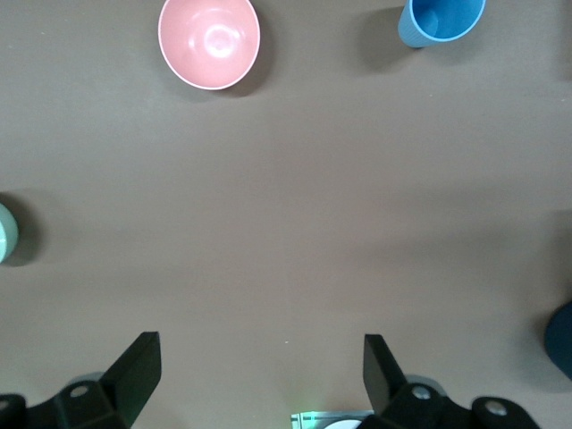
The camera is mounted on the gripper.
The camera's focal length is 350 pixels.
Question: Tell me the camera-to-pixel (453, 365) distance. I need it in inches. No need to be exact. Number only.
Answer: 25

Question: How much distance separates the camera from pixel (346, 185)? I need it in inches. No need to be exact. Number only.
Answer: 22

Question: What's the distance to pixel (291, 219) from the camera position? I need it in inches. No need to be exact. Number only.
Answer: 22

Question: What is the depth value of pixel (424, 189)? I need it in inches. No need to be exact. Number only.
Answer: 21

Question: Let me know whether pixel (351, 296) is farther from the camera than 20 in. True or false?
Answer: True

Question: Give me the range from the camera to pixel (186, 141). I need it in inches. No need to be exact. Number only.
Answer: 22

